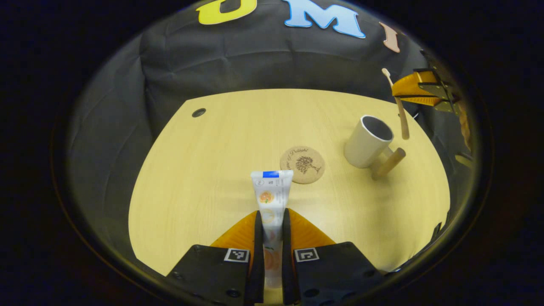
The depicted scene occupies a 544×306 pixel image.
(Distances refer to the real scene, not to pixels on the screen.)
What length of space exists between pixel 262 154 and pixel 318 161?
0.432 ft

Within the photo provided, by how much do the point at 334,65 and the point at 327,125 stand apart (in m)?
0.441

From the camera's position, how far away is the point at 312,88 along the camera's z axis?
0.604 metres

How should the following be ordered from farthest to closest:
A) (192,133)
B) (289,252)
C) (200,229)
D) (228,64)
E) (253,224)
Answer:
1. (228,64)
2. (192,133)
3. (200,229)
4. (253,224)
5. (289,252)

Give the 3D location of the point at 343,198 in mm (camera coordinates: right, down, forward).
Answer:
(145, 96, 239)

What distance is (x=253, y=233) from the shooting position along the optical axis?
95 mm

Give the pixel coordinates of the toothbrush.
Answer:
(399, 104)

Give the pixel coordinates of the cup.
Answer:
(367, 142)

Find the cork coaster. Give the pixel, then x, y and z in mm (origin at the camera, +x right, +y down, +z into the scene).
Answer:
(302, 164), at (67, 19, 292)

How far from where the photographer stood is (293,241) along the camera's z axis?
8.1cm

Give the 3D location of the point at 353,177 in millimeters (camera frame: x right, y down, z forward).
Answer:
(187, 52, 267)

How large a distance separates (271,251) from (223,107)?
0.505m

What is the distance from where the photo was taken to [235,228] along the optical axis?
10.0 cm

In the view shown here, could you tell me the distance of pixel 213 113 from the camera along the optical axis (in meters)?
0.432

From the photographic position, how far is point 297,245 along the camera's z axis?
7.5 cm

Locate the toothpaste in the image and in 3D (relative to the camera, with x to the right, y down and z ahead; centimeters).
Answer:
(270, 195), at (-0.1, 4.2, 12.5)

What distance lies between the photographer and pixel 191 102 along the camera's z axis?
51.7 cm

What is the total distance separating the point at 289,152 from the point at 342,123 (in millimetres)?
222

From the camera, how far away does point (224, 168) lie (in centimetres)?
29.2

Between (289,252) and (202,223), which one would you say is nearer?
(289,252)

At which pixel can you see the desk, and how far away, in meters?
[191,178], 0.274 meters

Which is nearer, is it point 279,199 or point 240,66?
point 279,199
